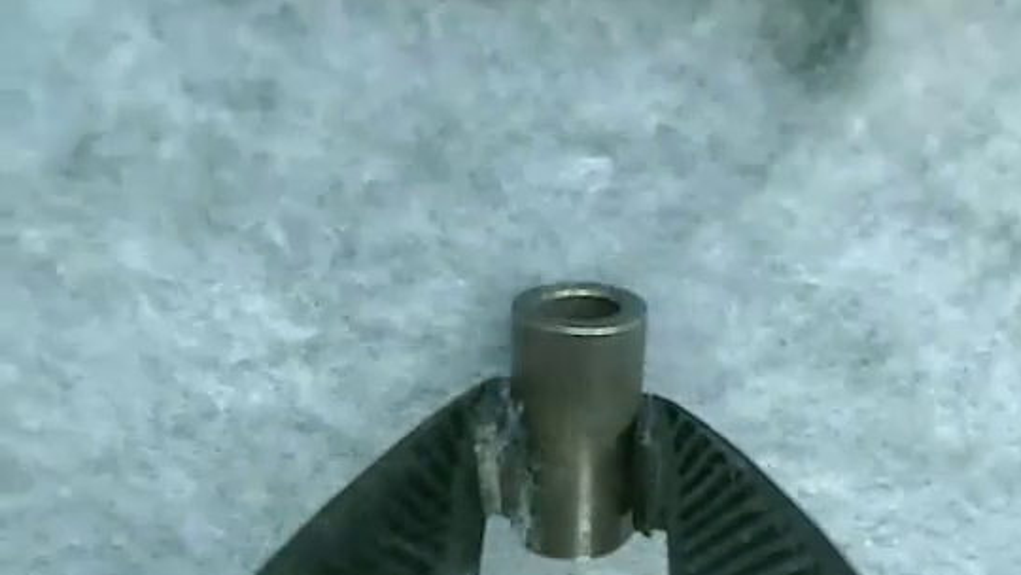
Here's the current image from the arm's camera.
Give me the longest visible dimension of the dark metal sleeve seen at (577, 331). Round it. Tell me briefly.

Best guess, 4 cm.

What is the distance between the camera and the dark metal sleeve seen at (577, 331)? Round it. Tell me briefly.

Close to 10 cm.

